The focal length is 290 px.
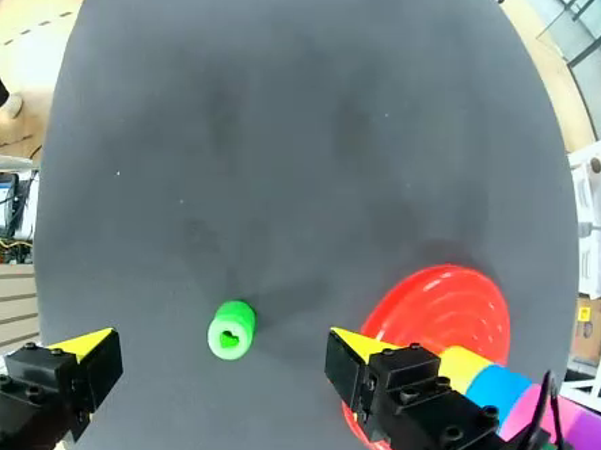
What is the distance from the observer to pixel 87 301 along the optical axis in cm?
17.4

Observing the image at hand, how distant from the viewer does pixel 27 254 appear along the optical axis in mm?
542

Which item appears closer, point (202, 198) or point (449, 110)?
point (202, 198)

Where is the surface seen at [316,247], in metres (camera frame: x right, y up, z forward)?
(0.012, -0.016, 0.202)

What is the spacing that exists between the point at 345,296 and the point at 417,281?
5.7cm

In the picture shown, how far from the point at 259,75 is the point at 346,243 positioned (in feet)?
0.495

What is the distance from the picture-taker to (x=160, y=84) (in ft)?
0.664

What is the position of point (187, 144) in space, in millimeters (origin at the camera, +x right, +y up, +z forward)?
(-83, 62, 199)

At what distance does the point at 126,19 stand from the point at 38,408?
0.341 metres

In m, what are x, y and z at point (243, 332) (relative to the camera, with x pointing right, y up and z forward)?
(-0.027, -0.055, 0.137)

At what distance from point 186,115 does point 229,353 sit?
0.176m

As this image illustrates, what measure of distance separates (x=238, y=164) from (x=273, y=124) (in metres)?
0.043

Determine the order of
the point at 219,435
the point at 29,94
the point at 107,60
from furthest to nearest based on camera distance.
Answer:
the point at 29,94 → the point at 107,60 → the point at 219,435

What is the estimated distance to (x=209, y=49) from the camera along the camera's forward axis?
212 millimetres

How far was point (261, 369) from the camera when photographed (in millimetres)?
186

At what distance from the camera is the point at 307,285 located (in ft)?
0.649

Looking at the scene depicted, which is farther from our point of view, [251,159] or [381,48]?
[381,48]

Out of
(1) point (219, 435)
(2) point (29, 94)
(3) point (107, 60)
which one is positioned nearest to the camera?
(1) point (219, 435)

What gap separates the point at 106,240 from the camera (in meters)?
0.182

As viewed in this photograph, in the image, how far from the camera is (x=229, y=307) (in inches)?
6.63

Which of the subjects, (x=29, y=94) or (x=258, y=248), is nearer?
(x=258, y=248)

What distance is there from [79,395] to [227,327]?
0.087m

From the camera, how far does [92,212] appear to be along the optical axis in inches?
7.20
